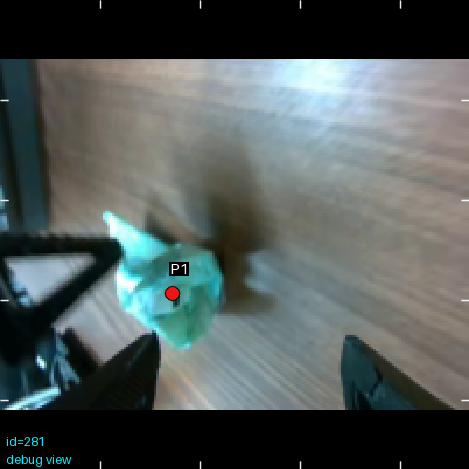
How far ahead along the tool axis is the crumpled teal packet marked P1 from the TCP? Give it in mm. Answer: 88 millimeters forward.
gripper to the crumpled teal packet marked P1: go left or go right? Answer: I'm going with left.
